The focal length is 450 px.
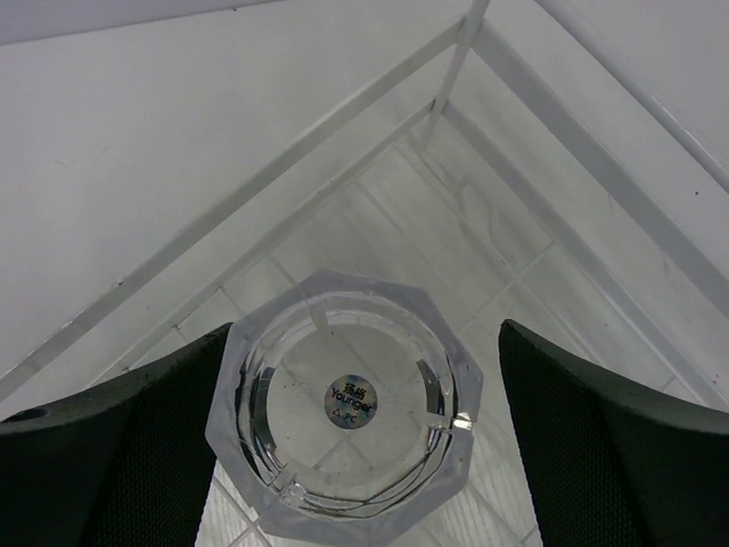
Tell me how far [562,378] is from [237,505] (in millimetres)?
192

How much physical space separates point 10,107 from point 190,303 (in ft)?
0.50

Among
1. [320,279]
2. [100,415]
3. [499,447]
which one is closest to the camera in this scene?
[100,415]

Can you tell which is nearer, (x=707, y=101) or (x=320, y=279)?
(x=320, y=279)

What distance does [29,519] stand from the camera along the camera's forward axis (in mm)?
62

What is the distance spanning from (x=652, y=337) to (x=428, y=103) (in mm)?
184

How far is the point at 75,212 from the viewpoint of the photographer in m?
0.24

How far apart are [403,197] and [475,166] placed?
0.05 metres

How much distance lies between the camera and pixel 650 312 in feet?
0.82

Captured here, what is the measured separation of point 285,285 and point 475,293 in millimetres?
104

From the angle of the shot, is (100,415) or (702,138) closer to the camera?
(100,415)

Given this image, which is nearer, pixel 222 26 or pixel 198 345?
pixel 198 345

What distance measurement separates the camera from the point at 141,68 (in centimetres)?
25.5

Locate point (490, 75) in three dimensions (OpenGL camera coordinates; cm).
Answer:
(7.2, 12.1, -26.8)

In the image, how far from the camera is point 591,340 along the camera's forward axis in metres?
0.25

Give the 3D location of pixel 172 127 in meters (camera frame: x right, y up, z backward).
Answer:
(-0.113, 0.084, -0.251)

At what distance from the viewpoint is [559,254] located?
25.3cm

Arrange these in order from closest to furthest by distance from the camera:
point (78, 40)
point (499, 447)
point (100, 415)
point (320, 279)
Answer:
point (100, 415) < point (320, 279) < point (499, 447) < point (78, 40)

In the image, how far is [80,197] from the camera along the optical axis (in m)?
0.24

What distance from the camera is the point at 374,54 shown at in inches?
10.48

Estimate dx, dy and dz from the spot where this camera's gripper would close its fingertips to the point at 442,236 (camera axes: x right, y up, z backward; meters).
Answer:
(0.042, 0.040, -0.102)

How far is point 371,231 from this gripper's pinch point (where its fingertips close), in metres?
0.11

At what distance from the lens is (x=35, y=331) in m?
0.23

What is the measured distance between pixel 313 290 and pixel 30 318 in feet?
0.66

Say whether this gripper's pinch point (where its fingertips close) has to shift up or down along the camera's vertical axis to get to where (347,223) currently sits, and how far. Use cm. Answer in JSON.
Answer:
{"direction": "up", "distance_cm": 4.7}

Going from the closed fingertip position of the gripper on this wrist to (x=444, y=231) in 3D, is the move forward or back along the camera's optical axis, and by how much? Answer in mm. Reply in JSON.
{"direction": "forward", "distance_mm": 103}

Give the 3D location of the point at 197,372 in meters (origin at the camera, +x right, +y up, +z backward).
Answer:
(-0.044, -0.025, -0.113)
